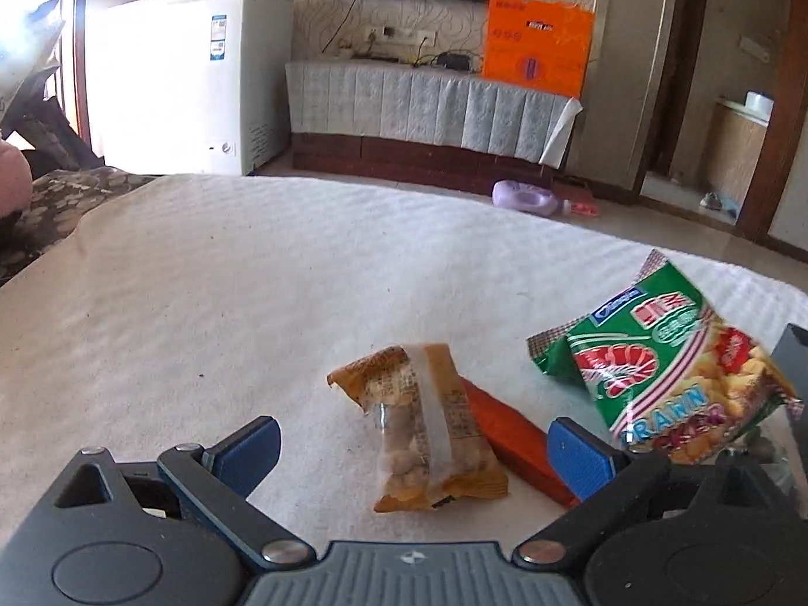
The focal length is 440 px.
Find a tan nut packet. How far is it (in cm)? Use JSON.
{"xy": [437, 458], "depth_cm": 16.1}
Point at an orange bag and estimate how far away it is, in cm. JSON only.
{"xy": [537, 44], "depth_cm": 139.6}
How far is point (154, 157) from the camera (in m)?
1.658
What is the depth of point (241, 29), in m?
1.307
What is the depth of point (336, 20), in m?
1.777
